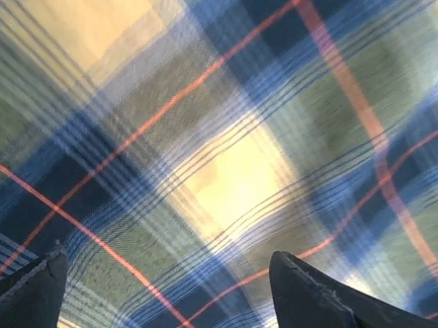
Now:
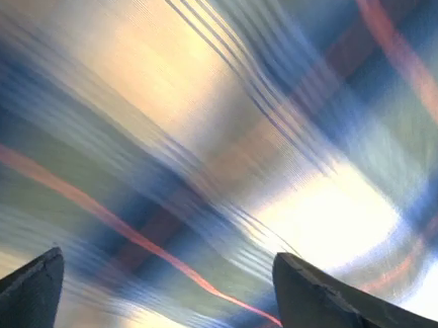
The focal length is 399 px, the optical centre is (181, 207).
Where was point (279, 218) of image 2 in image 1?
hidden
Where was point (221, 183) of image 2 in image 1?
hidden
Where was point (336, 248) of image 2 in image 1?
out of view
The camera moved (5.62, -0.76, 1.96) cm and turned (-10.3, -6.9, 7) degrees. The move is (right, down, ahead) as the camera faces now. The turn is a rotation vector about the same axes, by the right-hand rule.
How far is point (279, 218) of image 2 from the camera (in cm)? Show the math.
Match in image 1: hidden, so can't triangulate
Estimated depth: about 19.0 cm
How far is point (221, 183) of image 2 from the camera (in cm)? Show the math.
Match in image 1: hidden, so can't triangulate
Estimated depth: about 17.8 cm
